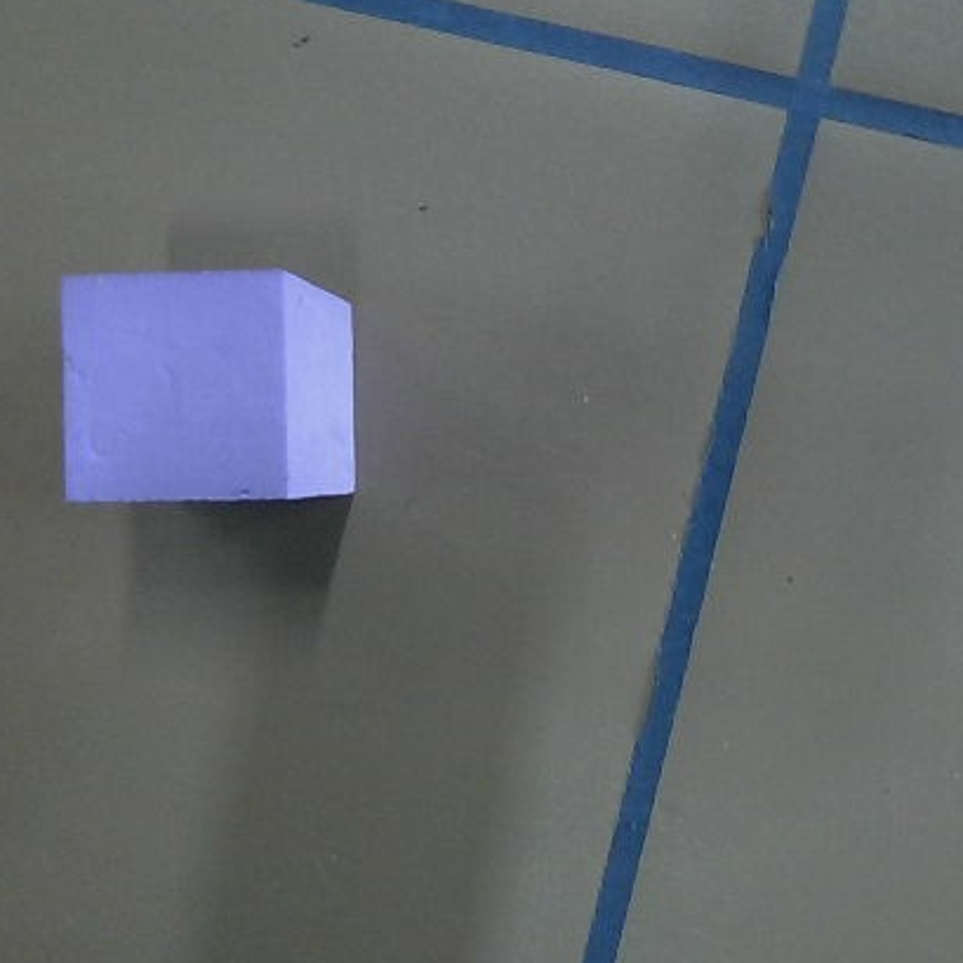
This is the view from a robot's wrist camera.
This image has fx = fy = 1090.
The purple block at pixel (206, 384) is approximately 8 centimetres in width.
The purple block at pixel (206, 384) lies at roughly 28 centimetres from the camera.
